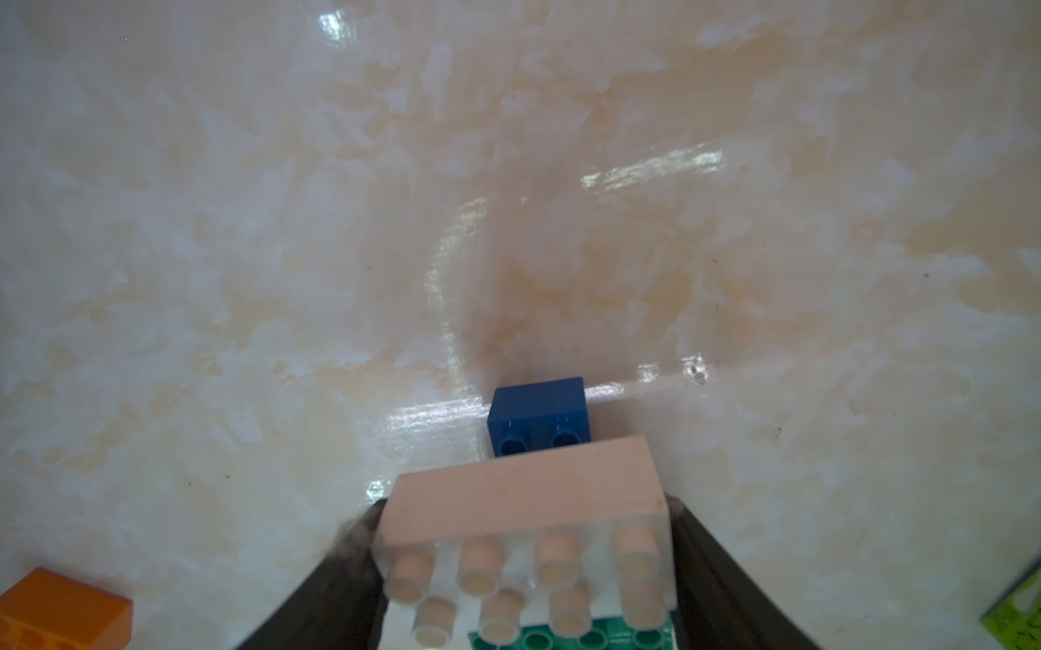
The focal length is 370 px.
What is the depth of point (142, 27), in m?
0.107
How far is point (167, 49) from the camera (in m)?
0.108
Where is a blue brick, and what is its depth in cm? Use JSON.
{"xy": [537, 416], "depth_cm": 11.2}
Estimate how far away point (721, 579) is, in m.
0.071
